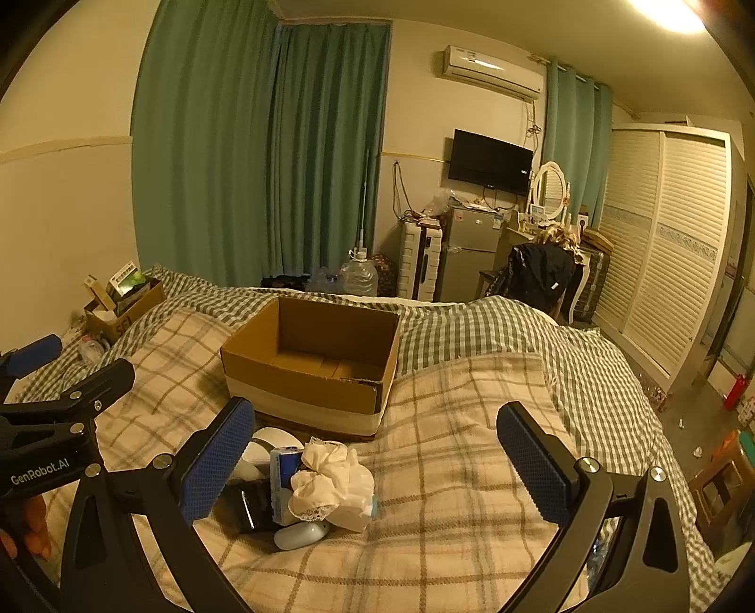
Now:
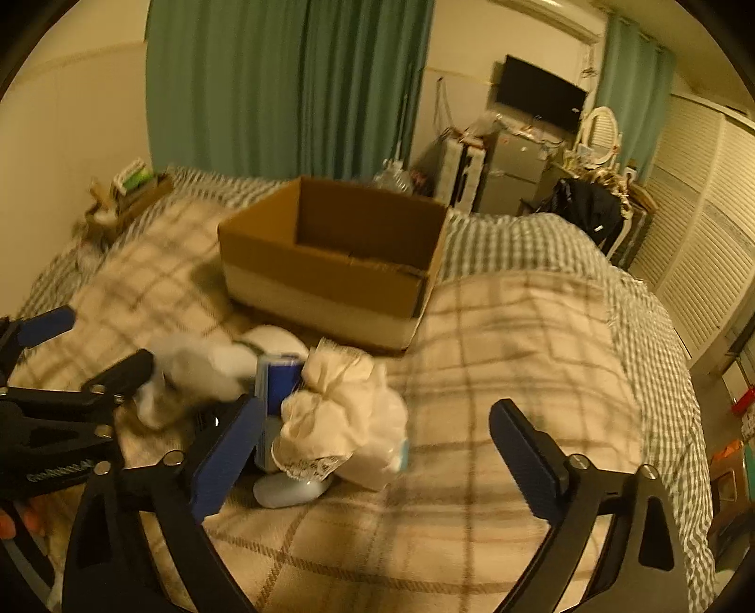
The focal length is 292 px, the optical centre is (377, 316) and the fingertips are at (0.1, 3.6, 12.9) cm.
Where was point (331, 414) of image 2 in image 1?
[324, 482]
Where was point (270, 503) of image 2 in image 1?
[287, 546]
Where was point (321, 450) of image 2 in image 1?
[319, 502]
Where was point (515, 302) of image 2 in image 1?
[461, 386]
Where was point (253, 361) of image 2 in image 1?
[266, 452]
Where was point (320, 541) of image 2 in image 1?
[324, 562]
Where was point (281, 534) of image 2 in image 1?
[298, 562]
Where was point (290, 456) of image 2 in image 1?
[300, 508]
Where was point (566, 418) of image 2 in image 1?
[495, 470]
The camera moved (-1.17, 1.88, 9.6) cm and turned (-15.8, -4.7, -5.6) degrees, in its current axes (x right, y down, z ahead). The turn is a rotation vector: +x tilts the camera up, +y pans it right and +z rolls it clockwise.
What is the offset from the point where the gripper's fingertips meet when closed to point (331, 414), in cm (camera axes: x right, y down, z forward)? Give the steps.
Same point in image 1: (324, 482)
Lens distortion: too large to triangulate
Depth ~ 14.2 cm
Right of the camera ~ -2.3 cm
Down from the camera ~ 5.0 cm
Offset = (right, down, depth) - fingertips = (-2.3, 5.0, 14.2) - (0.1, 3.6, 12.9) = (-2.4, 1.4, 1.3) cm
Between the fingers? maybe
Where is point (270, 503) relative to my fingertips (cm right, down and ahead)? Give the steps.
Same point in image 1: (287, 546)
Lens distortion: too large to triangulate
Depth ~ 14.6 cm
Right of the camera ~ -6.7 cm
Down from the camera ~ 11.7 cm
Offset = (right, down, depth) - fingertips = (-6.7, 11.7, 14.6) - (0.1, 3.6, 12.9) = (-6.8, 8.1, 1.7) cm
Between the fingers? no
